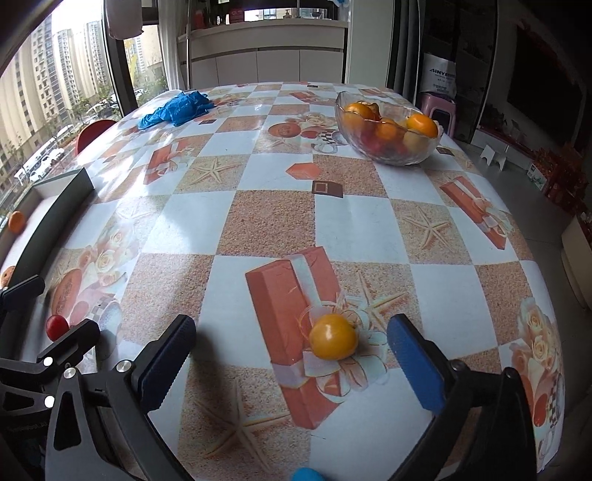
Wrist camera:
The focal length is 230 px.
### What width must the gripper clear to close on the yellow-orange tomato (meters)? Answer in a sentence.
The yellow-orange tomato measures 0.022 m across.

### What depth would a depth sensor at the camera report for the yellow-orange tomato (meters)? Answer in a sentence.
The camera sees the yellow-orange tomato at a depth of 0.091 m.

